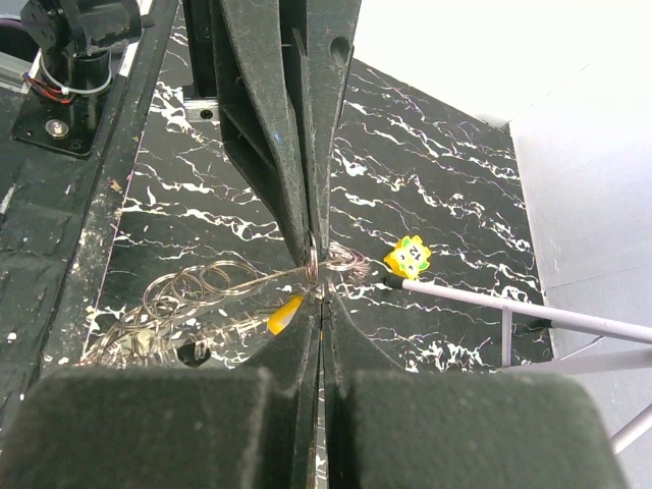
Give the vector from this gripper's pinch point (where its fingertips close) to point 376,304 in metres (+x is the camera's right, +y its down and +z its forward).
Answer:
(0.069, 0.055, 0.392)

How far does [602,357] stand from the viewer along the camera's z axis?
0.454 metres

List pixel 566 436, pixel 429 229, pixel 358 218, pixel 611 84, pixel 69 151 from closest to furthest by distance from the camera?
pixel 566 436 < pixel 69 151 < pixel 358 218 < pixel 429 229 < pixel 611 84

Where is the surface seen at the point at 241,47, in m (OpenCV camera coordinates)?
(-0.029, -0.069, 0.136)

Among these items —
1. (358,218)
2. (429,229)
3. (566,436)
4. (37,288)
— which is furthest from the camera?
(429,229)

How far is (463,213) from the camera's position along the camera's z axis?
69.9 centimetres

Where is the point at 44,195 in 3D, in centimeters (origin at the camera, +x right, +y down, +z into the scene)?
(-28.0, -5.3, 39.2)

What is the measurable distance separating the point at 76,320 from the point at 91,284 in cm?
3.6

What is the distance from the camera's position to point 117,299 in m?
0.390

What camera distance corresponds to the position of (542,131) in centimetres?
82.2

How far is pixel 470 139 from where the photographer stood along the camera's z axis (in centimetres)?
79.5

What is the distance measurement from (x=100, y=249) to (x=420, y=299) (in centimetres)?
41.5

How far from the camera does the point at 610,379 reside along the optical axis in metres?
0.621

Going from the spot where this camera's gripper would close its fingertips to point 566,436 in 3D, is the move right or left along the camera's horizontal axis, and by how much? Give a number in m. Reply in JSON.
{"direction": "right", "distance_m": 0.020}

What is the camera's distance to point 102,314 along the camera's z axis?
0.379 meters

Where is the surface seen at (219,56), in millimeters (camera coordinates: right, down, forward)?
(-43, -77, 158)

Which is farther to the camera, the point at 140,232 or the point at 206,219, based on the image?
the point at 206,219

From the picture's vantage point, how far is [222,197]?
0.484 metres

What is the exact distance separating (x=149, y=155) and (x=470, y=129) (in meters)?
0.621

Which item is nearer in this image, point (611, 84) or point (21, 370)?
point (21, 370)

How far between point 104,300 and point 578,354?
27.67 inches

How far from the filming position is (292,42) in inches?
5.94

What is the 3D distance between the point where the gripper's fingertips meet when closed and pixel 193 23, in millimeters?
124

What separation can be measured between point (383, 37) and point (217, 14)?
666 mm

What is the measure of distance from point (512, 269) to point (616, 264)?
15.5 cm

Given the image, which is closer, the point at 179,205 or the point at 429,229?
the point at 179,205

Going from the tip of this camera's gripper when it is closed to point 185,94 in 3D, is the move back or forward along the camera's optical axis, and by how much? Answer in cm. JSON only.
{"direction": "forward", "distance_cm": 4.1}
